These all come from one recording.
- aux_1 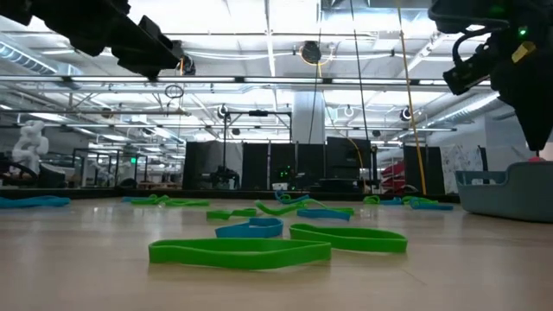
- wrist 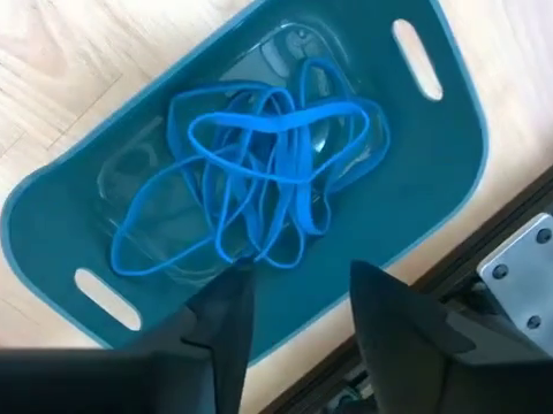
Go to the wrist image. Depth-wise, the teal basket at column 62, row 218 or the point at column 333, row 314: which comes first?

the teal basket at column 62, row 218

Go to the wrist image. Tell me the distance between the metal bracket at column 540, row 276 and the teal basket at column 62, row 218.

~0.251 metres

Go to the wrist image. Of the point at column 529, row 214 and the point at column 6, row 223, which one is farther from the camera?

the point at column 529, row 214

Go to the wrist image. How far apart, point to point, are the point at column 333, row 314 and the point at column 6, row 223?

~0.173 metres

